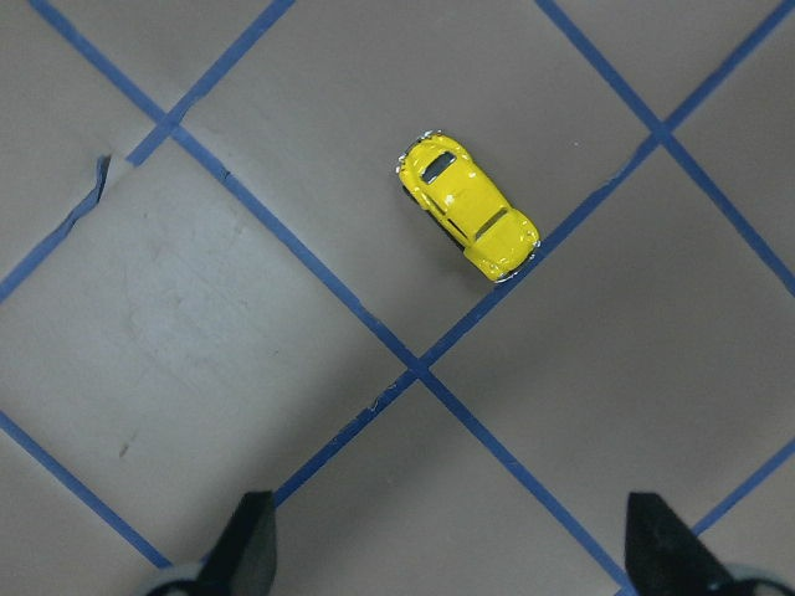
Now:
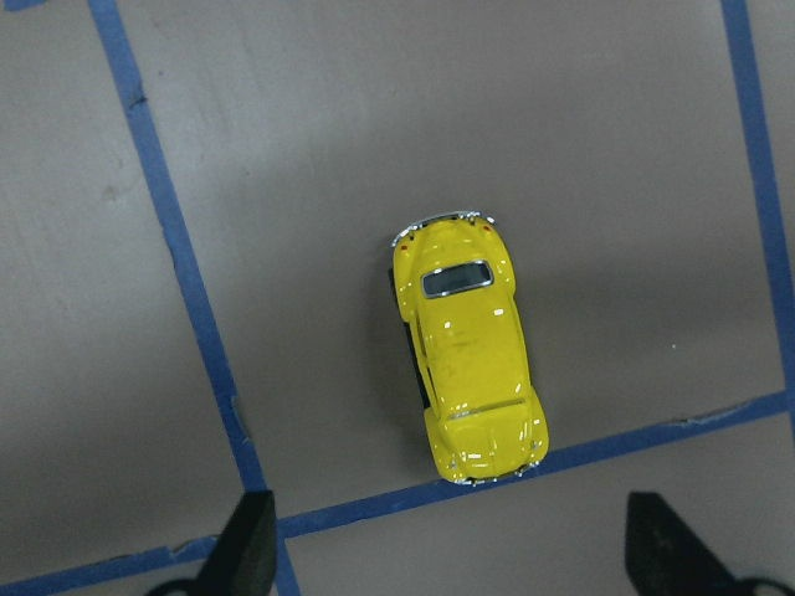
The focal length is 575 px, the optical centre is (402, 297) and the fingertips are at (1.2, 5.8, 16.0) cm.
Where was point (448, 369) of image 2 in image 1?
[458, 211]
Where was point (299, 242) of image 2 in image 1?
[348, 201]
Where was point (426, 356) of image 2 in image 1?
[445, 214]
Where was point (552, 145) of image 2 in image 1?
[449, 75]
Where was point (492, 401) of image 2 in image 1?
[490, 217]
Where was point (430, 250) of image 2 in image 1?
[416, 162]
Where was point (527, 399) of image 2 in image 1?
[509, 210]
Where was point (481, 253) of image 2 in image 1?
[442, 148]
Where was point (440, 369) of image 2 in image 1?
[454, 214]
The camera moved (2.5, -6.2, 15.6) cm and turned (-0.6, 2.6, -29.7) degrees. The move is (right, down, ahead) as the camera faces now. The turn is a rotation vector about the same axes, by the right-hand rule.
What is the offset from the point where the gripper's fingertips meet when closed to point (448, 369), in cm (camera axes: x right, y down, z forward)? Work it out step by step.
Same point in image 1: (458, 211)
Lens distortion: small
Corrected for the turn = (458, 211) rotated by (0.6, -2.6, 29.7) degrees = (470, 238)
Parallax in y = 238 − 369 = -131 px
Pixels from centre = 238 − 297 = -59 px
Depth = (focal length × move down − pixels from centre × move ahead) / parallax = (575 × (-6.2) − (-59) × 15.6) / (-131) = (-3565 − (-920.4)) / (-131) = -2644.6 / (-131) = 20.2 cm
Right of the camera = (x − centre x) × depth / focal length = (448 − 402) × 20.2 / 575 = 1.6 cm
Down from the camera = (y − centre y) × depth / focal length = (369 − 297) × 20.2 / 575 = 2.5 cm
From the fingertips = (right, down, depth) − fingertips = (1.6, 2.5, 20.2) − (1.2, 5.8, 16.0) = (0.4, -3.3, 4.2) cm
Between the fingers? no
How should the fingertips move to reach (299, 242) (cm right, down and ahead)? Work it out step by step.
Same point in image 1: (348, 201)
Lens distortion: small
Corrected for the turn = (348, 201) rotated by (0.6, -2.6, 29.7) degrees = (379, 174)
Parallax in x = 379 − 299 = 80 px
Pixels from centre = 379 − 402 = -23 px
Depth = (focal length × move right − pixels from centre × move ahead) / parallax = (575 × 2.5 − (-23) × 15.6) / 80 = (1437.5 − (-358.8)) / 80 = 1796.3 / 80 = 22.5 cm
Right of the camera = (x − centre x) × depth / focal length = (299 − 402) × 22.5 / 575 = -4.0 cm
Down from the camera = (y − centre y) × depth / focal length = (242 − 297) × 22.5 / 575 = -2.2 cm
From the fingertips = (right, down, depth) − fingertips = (-4.0, -2.2, 22.5) − (1.2, 5.8, 16.0) = (-5.2, -8.0, 6.5) cm
Between the fingers? no
